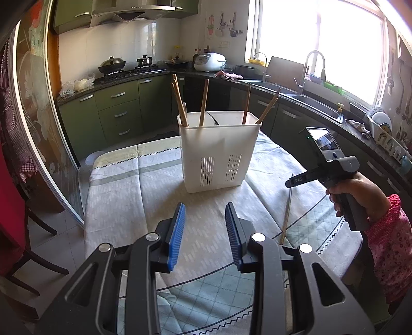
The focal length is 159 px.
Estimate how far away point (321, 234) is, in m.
0.258
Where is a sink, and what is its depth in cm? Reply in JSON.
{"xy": [316, 105], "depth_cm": 95.0}
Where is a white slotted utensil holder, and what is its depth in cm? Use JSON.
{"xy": [218, 152], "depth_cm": 27.8}
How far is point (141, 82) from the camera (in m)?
1.392
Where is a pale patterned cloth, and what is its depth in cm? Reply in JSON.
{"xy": [123, 196], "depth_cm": 32.2}
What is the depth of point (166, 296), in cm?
17.8
